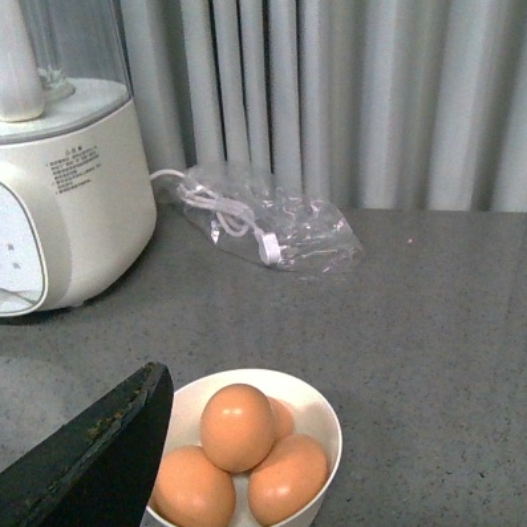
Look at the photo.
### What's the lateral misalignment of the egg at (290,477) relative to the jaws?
Left by 0.032 m.

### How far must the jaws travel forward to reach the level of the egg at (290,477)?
Roughly 0.114 m.

